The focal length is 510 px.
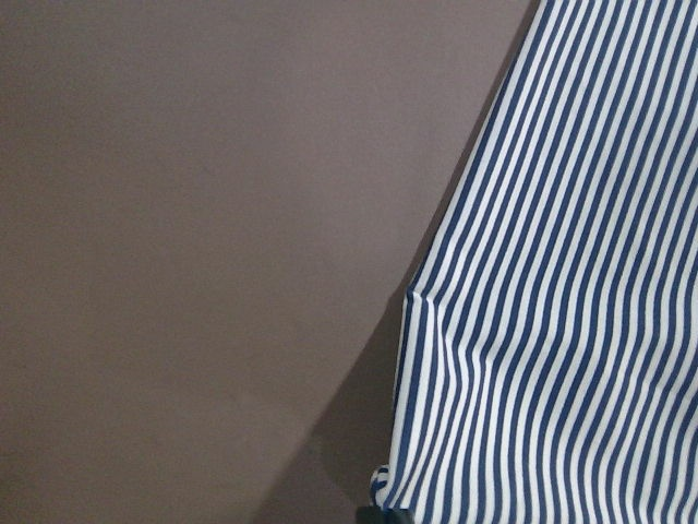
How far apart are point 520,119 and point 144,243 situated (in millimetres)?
169

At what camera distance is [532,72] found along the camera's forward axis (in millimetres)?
220

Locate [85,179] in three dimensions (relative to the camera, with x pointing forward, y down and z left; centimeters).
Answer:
(21.1, -3.5, 11.0)

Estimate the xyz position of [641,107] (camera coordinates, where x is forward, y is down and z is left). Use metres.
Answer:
(0.223, -0.069, -0.129)

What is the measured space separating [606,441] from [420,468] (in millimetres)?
85

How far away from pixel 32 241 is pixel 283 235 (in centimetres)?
10.3

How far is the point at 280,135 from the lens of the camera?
216 mm

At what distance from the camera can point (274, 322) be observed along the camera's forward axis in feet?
0.69

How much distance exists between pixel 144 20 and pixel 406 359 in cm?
17.7

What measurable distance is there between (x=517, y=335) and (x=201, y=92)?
0.17m

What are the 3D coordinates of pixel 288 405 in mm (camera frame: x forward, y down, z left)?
(209, 58, 25)

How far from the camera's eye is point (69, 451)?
0.671 ft

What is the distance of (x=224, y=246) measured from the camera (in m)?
0.21

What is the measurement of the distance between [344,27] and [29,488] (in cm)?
23.1

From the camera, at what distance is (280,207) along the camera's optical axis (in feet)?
0.70

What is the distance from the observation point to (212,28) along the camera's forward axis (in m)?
0.22

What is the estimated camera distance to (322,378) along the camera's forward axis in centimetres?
21.0

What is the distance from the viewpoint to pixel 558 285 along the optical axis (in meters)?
0.21
